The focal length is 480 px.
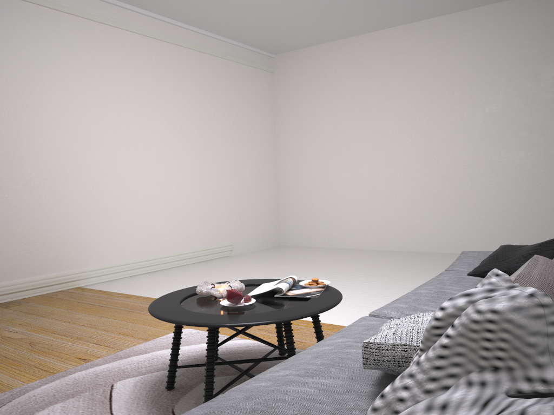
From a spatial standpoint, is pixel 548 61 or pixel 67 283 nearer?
pixel 67 283

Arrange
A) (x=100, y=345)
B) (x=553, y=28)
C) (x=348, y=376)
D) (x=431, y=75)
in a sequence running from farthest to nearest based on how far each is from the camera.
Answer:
(x=431, y=75)
(x=553, y=28)
(x=100, y=345)
(x=348, y=376)

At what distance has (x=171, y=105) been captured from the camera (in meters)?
6.22

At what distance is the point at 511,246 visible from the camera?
267 centimetres

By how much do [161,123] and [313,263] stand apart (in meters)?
2.63

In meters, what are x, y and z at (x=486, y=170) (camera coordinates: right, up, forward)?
(2.48, 0.49, 6.25)

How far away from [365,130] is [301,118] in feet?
3.89

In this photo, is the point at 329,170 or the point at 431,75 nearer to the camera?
the point at 431,75

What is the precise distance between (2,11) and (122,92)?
1410mm

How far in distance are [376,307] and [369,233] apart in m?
3.46

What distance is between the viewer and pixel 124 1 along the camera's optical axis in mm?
5540

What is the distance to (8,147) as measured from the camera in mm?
4564

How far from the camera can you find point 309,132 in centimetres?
773

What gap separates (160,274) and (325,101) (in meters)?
3.69

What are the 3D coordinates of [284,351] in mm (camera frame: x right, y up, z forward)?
(-53, -642, 2143)

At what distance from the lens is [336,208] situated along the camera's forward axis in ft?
24.7

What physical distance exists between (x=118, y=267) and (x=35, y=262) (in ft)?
3.07

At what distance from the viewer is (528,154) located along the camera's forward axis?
5.96 metres

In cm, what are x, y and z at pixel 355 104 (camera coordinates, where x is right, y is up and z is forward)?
(90, 157, 724)

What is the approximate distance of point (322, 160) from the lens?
25.0 feet

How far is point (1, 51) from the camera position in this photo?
178 inches

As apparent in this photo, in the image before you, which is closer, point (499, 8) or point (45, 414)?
point (45, 414)

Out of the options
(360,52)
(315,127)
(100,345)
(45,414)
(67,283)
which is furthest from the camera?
(315,127)
